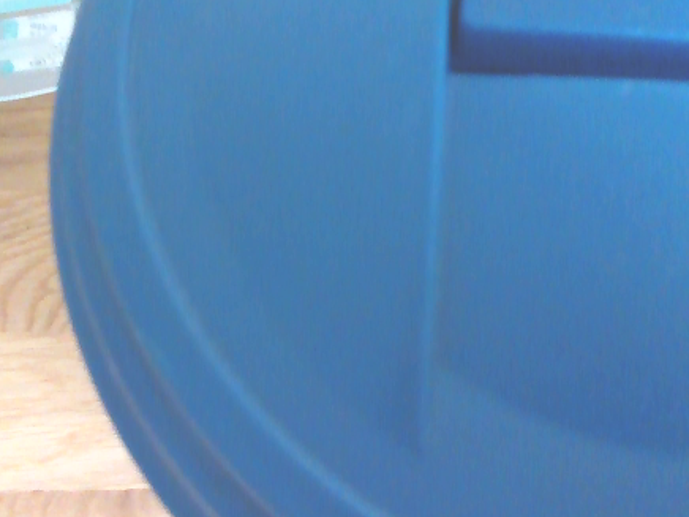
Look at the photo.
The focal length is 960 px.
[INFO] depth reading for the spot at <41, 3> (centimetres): 28.0
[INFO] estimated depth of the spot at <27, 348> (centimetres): 30.0
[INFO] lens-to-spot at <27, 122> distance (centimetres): 32.5
